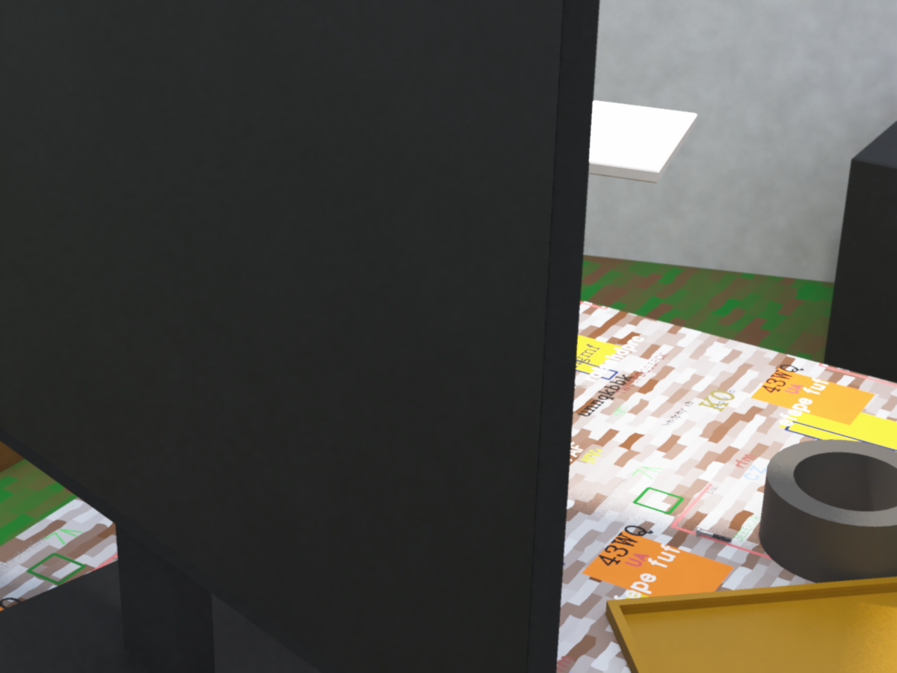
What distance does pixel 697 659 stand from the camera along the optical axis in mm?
1002

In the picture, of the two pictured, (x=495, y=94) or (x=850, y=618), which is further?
(x=850, y=618)

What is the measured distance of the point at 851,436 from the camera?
1260mm

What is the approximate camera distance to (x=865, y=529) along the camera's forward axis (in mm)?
1057

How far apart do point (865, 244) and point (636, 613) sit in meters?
2.15

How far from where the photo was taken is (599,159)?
99.2cm

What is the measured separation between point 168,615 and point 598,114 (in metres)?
0.41

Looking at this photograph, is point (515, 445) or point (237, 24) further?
point (237, 24)

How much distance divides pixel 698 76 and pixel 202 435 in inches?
109.90

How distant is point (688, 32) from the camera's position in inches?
135.84

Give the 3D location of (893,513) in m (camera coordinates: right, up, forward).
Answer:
(0.283, -0.112, 1.071)

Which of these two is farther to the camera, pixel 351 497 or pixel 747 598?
pixel 747 598

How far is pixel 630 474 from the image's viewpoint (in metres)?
1.20

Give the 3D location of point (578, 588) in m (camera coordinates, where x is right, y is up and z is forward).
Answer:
(0.082, -0.160, 1.071)

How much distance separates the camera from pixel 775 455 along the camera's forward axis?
113.3cm

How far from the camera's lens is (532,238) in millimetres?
617

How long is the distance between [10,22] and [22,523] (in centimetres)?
193.4

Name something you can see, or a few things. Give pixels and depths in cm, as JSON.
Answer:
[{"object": "bolt", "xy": [711, 535], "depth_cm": 112.5}]
